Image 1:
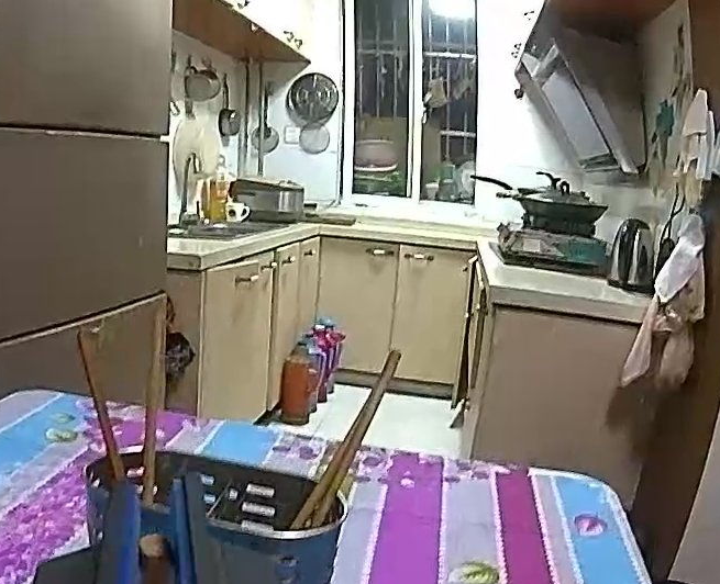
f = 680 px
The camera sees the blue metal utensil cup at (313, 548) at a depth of 0.33 m.
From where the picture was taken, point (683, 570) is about 1.44 m away.
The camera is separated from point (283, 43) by 2.99 m.
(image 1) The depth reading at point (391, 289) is 3.22 m.
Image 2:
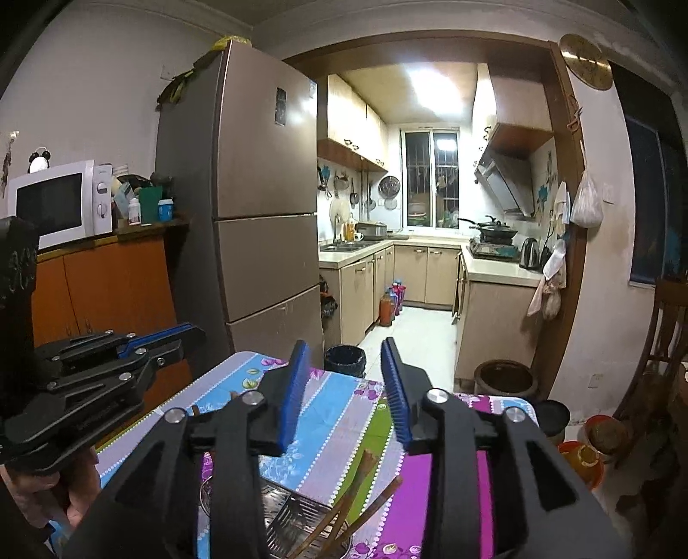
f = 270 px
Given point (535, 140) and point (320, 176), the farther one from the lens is point (320, 176).
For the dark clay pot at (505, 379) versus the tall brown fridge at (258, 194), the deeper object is the dark clay pot.
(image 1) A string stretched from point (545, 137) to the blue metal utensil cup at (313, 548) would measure 3.32 m.
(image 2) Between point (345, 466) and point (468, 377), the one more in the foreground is point (345, 466).
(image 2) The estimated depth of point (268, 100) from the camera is 0.79 m.
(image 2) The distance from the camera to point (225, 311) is 0.82 m.
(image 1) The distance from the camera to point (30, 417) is 0.73 m.
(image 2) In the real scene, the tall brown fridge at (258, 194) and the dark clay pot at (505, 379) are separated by 1.57 m, point to point.
